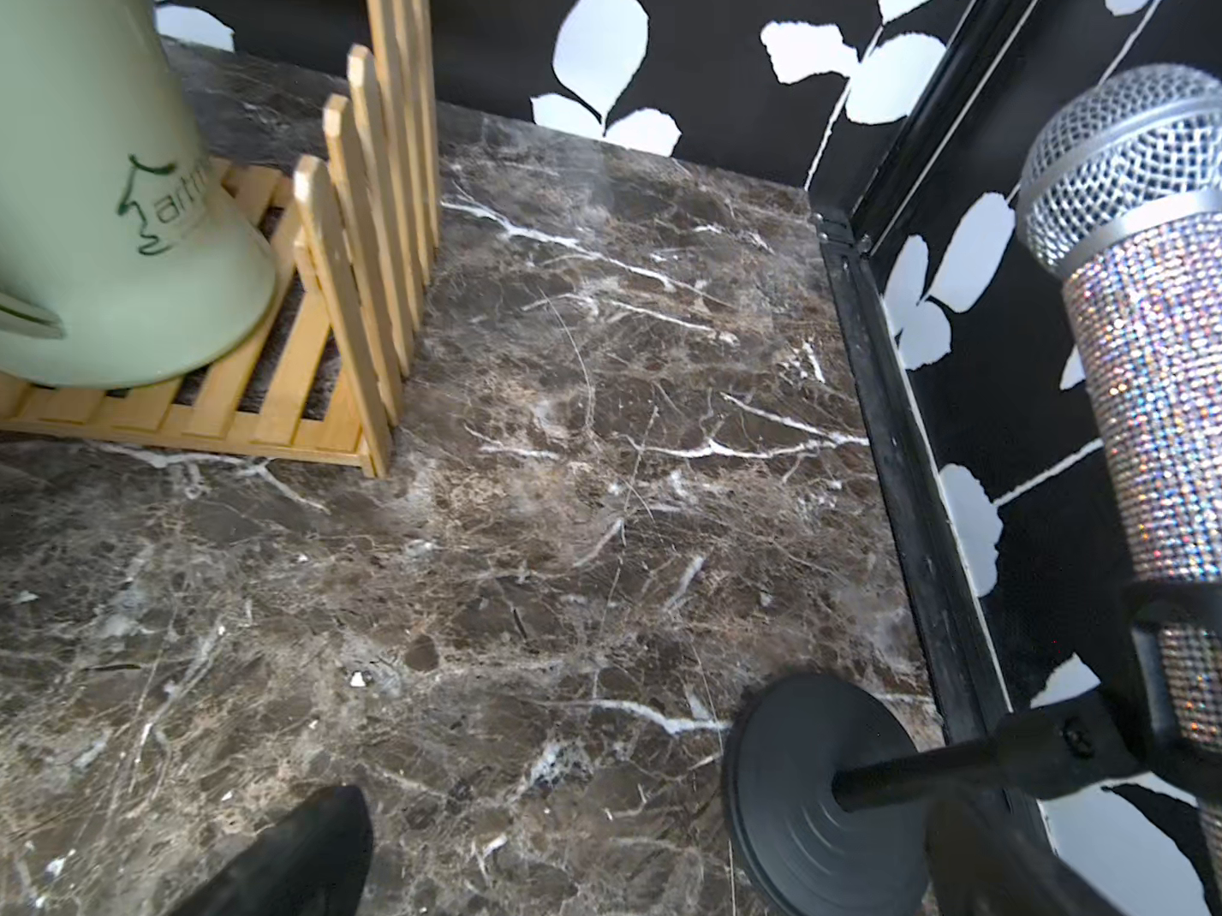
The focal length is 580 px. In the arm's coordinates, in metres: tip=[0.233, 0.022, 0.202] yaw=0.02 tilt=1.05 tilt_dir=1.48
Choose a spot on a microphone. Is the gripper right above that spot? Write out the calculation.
Microphone: pixel (1213, 449)
Spot straight below the gripper: (551, 854)
Offset right in the picture ≈ 0.127 m
Offset up in the picture ≈ 0.069 m
Picture right, in the arm's axes = (cos(yaw), sin(yaw)) = (cos(0.02), sin(0.02)) = (1.000, 0.020)
Picture up, in the arm's axes = (-sin(yaw), cos(yaw)) = (-0.020, 1.000)
Move = offset right × picture right + offset up × picture up = 0.127 × (1.000, 0.020) + 0.069 × (-0.020, 1.000) = (0.126, 0.072) m
New position = tip + move = (0.233, 0.022) + (0.126, 0.072) = (0.359, 0.094) m
Distance to move = √(0.126² + 0.072²) = 0.145 m
Lined up (within 0.02 m)? 0.145 ≥ 0.02, so no
